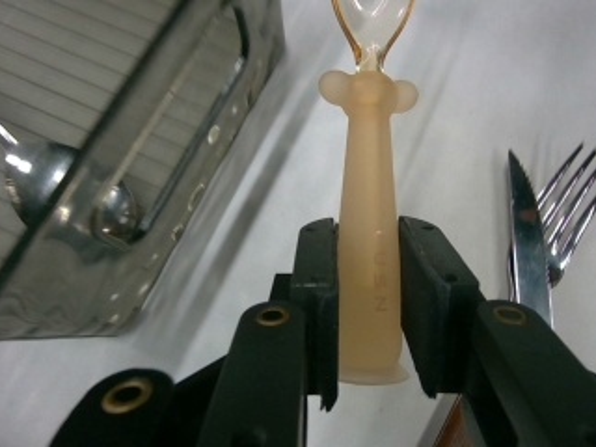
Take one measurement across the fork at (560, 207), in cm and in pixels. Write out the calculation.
Physical size ≈ 2.3 cm
Endpoints: (539, 195), (588, 224)
Apparent size = √((588 − 539)² + (224 − 195)²) = 57 px
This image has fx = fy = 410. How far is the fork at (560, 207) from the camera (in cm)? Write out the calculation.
Distance = focal length × physical size / apparent size = 410 × 2.3 / 57 = 16.5 cm
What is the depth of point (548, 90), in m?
0.187
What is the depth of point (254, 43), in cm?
15.3
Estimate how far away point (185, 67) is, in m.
0.116
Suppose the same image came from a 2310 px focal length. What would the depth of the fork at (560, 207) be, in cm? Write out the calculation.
Distance = focal length × physical size / apparent size = 2310 × 2.3 / 57 = 93.2 cm
